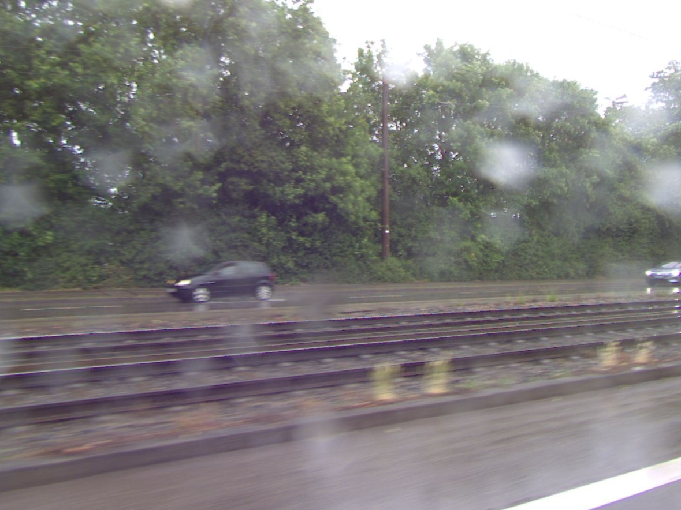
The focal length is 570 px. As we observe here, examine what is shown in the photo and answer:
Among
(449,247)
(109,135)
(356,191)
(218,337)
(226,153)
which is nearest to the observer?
(218,337)

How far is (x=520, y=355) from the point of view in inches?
324

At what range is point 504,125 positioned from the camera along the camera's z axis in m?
39.5

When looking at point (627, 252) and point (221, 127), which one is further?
point (627, 252)

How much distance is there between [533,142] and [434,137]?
7.37 meters

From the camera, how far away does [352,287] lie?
2718 centimetres

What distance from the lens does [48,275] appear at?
22527mm

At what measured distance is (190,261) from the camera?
84.9 feet

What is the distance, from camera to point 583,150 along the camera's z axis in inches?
1597

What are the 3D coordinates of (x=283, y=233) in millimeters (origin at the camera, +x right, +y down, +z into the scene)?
(-2941, -1055, 28672)

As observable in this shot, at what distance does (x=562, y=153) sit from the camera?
41.3 meters

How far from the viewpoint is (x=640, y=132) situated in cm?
5197

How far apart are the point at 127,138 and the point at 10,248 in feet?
24.1

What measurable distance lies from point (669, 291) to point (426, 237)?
1614cm

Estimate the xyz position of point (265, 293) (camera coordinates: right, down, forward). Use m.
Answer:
(-2.75, 1.35, 20.56)

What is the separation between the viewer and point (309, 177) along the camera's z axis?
28130 millimetres

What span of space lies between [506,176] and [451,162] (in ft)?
22.4

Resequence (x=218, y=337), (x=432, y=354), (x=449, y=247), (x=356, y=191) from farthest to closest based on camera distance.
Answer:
1. (x=449, y=247)
2. (x=356, y=191)
3. (x=218, y=337)
4. (x=432, y=354)

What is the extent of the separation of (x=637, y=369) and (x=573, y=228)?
37864 millimetres

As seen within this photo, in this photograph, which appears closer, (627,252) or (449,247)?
(449,247)

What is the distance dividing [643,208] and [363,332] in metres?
43.7

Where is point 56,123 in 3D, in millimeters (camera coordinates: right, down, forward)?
(-11221, -5003, 21506)

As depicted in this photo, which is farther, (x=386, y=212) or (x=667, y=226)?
(x=667, y=226)
